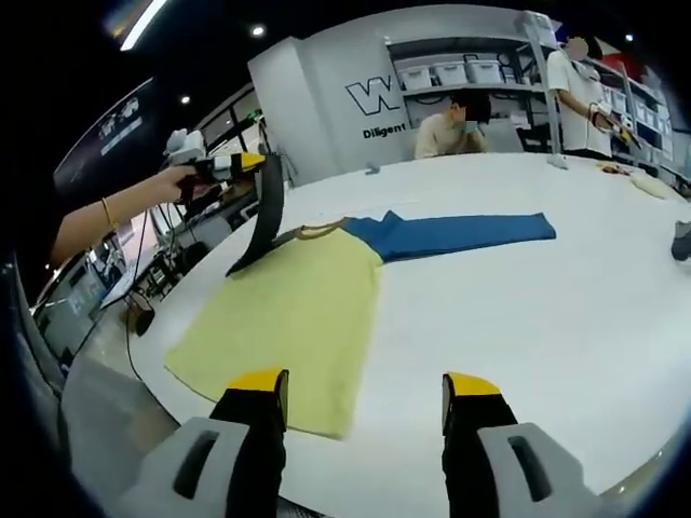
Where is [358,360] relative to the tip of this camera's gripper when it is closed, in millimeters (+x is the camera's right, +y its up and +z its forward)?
(-9, -36, 89)

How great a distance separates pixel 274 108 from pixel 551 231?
2.982 meters

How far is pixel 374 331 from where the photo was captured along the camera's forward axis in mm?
244

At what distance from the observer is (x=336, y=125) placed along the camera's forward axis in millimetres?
2394

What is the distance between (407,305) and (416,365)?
8.2 centimetres

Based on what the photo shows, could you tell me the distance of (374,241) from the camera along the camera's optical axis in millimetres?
406

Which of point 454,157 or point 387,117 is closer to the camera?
point 454,157

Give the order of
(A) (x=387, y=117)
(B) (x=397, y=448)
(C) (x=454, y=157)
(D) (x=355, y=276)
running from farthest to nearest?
(A) (x=387, y=117)
(C) (x=454, y=157)
(D) (x=355, y=276)
(B) (x=397, y=448)

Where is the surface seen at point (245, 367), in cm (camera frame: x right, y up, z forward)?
(-13.9, -12.2, 24.4)

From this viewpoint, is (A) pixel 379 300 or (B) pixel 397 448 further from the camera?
(A) pixel 379 300

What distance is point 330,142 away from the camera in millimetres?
2400

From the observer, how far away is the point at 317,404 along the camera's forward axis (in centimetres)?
18.5

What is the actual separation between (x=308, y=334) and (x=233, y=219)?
90.18 inches

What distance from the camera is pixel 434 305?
0.250m

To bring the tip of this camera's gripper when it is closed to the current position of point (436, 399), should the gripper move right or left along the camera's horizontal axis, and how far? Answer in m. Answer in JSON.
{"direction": "right", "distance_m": 0.056}

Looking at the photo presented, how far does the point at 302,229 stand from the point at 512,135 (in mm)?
2095

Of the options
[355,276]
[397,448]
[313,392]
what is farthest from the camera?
[355,276]

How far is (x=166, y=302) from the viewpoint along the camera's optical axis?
20.14 inches

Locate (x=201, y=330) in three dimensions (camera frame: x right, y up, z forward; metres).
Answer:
(-0.282, -0.110, 0.334)

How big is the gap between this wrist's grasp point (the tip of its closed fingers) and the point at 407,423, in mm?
78

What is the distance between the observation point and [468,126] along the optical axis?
1.016 m

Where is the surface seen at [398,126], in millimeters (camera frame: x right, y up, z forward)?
(494, 1686, 2267)

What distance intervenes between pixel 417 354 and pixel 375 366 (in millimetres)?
42

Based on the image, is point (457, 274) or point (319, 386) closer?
point (319, 386)

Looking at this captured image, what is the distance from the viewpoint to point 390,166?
1.012 m

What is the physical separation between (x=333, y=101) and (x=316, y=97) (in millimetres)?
213

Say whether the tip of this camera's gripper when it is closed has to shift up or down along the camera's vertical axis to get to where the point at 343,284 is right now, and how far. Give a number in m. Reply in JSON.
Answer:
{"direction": "up", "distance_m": 0.035}
